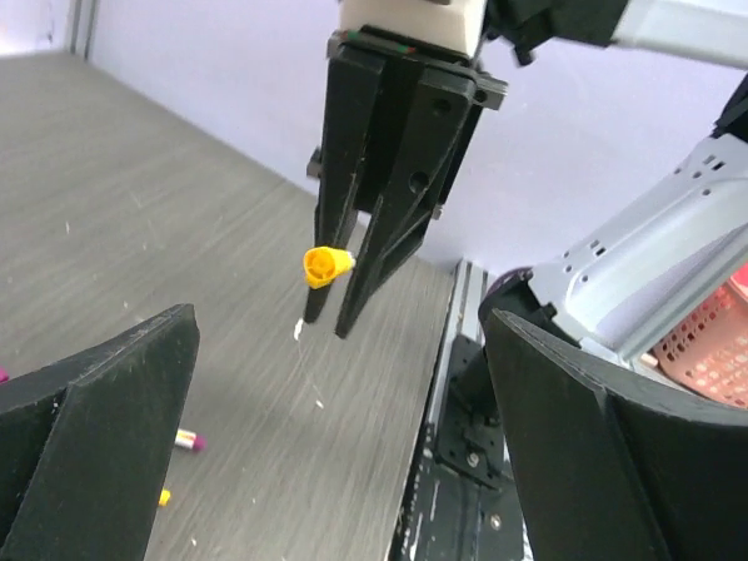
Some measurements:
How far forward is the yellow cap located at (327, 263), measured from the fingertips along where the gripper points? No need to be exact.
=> 26 millimeters
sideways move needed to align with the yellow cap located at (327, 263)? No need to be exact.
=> Left 5 millimeters
